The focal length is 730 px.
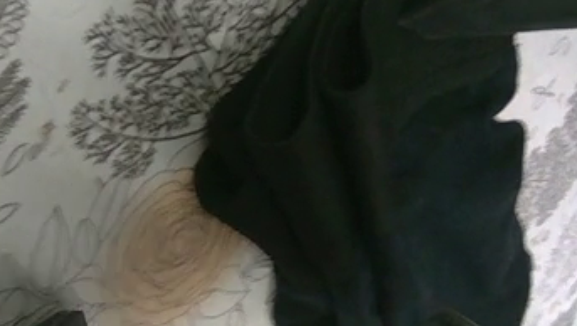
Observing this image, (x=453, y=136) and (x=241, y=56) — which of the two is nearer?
(x=241, y=56)

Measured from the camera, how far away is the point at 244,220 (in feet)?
0.53

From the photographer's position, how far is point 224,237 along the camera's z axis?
6.75 inches

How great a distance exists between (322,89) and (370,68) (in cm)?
1.2

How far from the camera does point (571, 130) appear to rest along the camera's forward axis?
31.5cm

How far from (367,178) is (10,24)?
0.268 ft

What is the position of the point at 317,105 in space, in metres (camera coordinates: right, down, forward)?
(0.005, -0.011, 0.145)

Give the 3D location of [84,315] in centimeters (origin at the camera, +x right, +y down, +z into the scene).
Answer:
(-4.1, 3.1, 14.4)

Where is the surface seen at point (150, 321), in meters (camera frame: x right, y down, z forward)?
(-0.032, 0.037, 0.165)

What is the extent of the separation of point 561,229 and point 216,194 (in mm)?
265

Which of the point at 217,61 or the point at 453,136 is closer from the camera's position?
the point at 217,61

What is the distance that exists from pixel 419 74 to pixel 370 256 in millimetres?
44

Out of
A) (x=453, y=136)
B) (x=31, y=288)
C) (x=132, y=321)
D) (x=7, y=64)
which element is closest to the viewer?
(x=7, y=64)

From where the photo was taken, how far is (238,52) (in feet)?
0.49

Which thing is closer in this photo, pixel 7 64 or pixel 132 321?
pixel 7 64

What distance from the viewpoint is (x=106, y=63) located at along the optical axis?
12.6cm

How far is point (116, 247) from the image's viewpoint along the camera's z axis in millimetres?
147

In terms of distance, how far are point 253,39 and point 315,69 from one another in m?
0.01

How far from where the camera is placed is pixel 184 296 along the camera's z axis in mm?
170

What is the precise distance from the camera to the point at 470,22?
0.507 ft

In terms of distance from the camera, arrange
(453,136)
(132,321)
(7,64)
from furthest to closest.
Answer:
1. (453,136)
2. (132,321)
3. (7,64)

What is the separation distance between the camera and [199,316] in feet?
0.58
